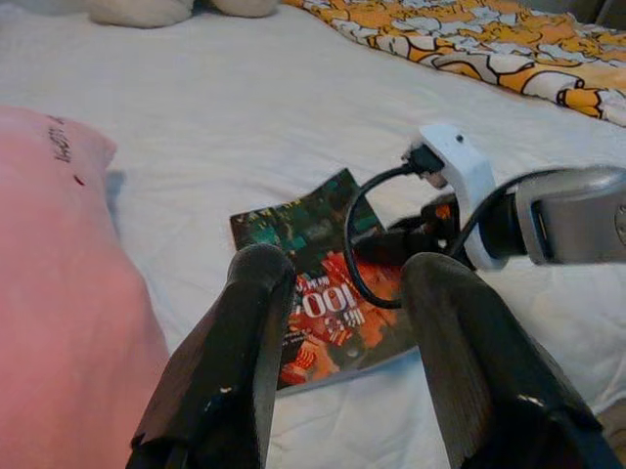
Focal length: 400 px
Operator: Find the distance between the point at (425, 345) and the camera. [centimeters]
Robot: 9
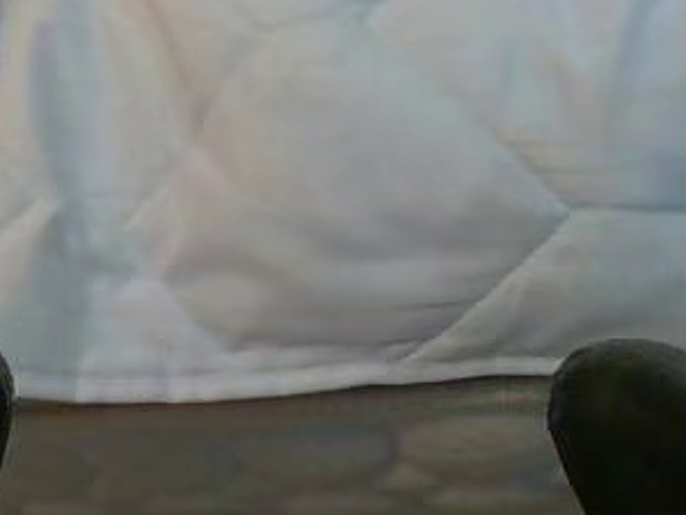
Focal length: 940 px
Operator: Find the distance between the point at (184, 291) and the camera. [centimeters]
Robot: 32
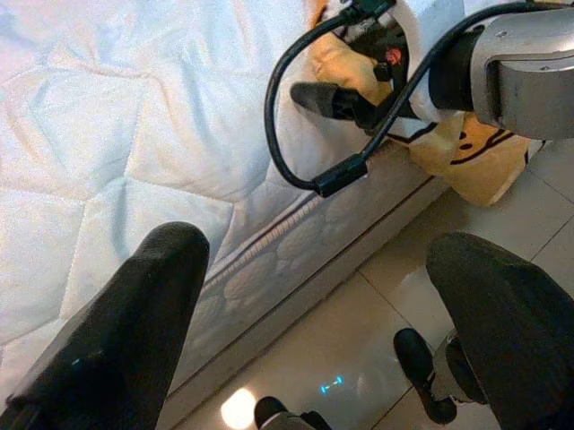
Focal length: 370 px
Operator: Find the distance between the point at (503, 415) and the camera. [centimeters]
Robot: 7
